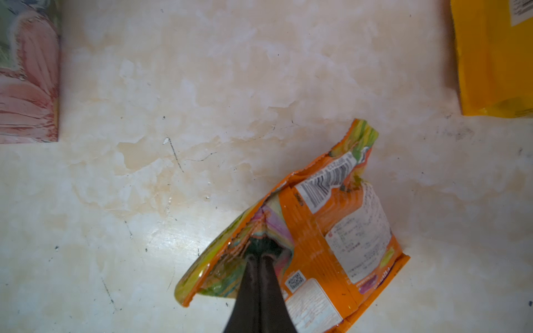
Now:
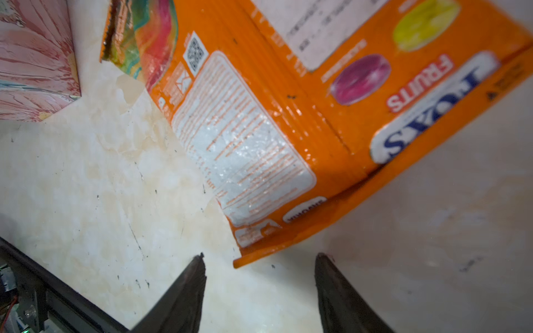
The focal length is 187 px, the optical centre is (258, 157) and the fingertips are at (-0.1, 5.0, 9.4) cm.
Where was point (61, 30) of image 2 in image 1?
[52, 76]
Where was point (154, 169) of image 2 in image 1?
[148, 230]
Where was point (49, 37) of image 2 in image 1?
[43, 86]
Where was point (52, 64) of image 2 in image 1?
[39, 113]
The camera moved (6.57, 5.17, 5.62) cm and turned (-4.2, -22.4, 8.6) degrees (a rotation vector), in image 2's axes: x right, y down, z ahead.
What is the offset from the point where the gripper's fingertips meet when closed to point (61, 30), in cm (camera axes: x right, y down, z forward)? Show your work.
Same point in image 1: (52, 76)
Lens distortion: small
Corrected for the turn = (52, 76) rotated by (4.2, 22.4, -8.6) degrees = (159, 103)
Disparity in x = 159 - 61 = 98 px
Pixels from centre = 159 - 258 = -99 px
Depth = (focal length * move right - pixels from centre * move ahead) / disparity = (187 * 6.57 - (-99) * 5.62) / 98 = (1228.59 - (-556.38)) / 98 = 1784.97 / 98 = 18.2 cm
Right of the camera ~ -19.3 cm
Down from the camera ~ -11.6 cm
From the fingertips = (right, down, depth) - fingertips = (-19.3, -11.6, 18.2) - (-0.1, 5.0, 9.4) = (-19.2, -16.6, 8.8) cm
Between the fingers? no
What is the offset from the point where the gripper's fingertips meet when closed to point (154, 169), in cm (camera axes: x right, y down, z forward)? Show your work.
Same point in image 1: (148, 230)
Lens distortion: small
Corrected for the turn = (148, 230) rotated by (4.2, 22.4, -8.6) degrees = (242, 215)
Disparity in x = 242 - 154 = 88 px
Pixels from centre = 242 - 258 = -16 px
Depth = (focal length * move right - pixels from centre * move ahead) / disparity = (187 * 6.57 - (-16) * 5.62) / 88 = (1228.59 - (-89.92)) / 88 = 1318.51 / 88 = 15.0 cm
Right of the camera = (x - centre x) * depth / focal length = (154 - 258) * 15.0 / 187 = -8.3 cm
Down from the camera = (y - centre y) * depth / focal length = (169 - 157) * 15.0 / 187 = 1.0 cm
From the fingertips = (right, down, depth) - fingertips = (-8.3, 1.0, 15.0) - (-0.1, 5.0, 9.4) = (-8.2, -4.0, 5.6) cm
Between the fingers? no
